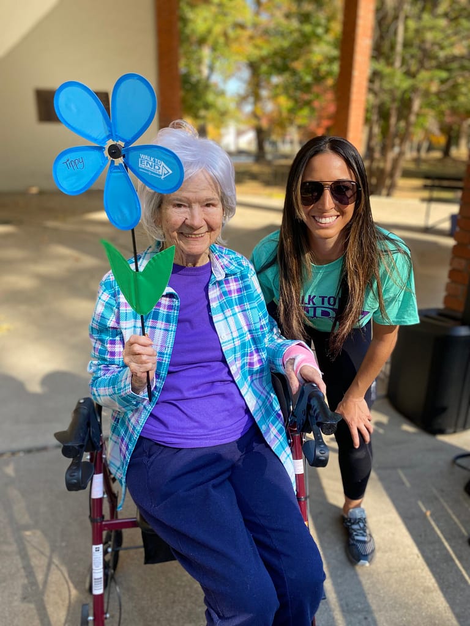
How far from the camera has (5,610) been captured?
182 cm

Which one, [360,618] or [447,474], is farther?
[447,474]

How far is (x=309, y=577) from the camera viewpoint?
1.35 m

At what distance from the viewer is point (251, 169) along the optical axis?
73.4 feet

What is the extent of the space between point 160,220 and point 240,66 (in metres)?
26.4

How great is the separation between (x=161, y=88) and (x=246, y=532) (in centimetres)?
952

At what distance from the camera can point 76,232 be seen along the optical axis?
8.05 metres

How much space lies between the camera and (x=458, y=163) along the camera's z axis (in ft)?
102

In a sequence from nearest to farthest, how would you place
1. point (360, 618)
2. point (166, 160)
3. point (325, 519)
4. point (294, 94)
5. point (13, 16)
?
point (166, 160), point (360, 618), point (325, 519), point (13, 16), point (294, 94)

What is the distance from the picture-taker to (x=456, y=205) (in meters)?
12.2

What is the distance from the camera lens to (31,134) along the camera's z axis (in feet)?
40.1

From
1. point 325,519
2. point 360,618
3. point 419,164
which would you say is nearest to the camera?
point 360,618

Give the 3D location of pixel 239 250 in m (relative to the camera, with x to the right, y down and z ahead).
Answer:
(0.06, -0.85, 6.75)

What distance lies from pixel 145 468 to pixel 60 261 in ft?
17.3

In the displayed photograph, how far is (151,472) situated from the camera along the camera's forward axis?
1.50 metres

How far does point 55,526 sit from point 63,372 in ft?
4.89

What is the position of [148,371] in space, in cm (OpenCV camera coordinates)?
(-24, 16, 137)

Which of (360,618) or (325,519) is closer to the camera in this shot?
(360,618)

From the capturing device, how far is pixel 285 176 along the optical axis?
58.5 ft

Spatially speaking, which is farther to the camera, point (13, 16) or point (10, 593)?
point (13, 16)

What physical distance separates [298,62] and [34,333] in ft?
37.3

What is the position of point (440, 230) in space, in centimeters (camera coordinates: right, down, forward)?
(378, -152, 908)

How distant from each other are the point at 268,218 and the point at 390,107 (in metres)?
6.62
